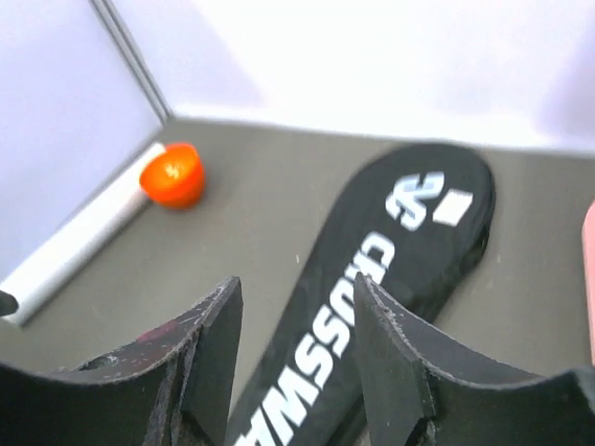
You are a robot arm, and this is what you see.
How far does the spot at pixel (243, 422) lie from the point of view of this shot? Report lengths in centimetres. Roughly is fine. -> 46 cm
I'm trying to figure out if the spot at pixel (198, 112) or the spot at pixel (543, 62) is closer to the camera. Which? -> the spot at pixel (543, 62)
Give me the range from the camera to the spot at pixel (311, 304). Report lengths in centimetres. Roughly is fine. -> 53 cm
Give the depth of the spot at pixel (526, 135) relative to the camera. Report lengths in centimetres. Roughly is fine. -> 66 cm
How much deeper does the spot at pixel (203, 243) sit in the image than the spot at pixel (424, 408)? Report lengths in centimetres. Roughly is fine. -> 60 cm
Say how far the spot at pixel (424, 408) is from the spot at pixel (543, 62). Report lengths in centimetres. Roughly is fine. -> 67 cm
